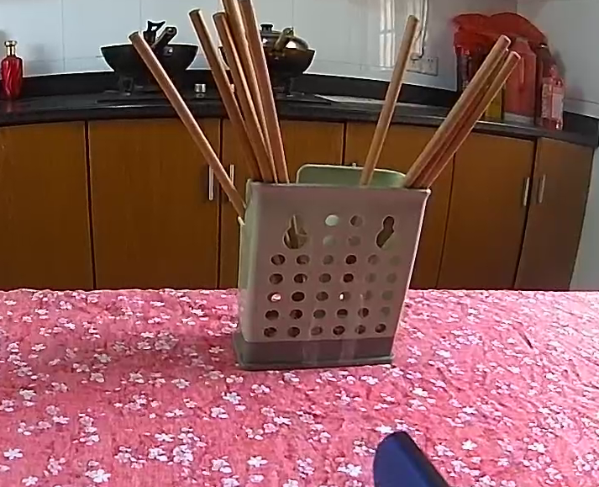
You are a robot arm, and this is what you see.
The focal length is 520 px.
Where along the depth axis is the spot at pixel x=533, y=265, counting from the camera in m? Approximately 1.982 m.
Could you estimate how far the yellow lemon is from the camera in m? Not in the image.
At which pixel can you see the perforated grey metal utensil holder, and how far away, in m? x=330, y=275, 0.378 m
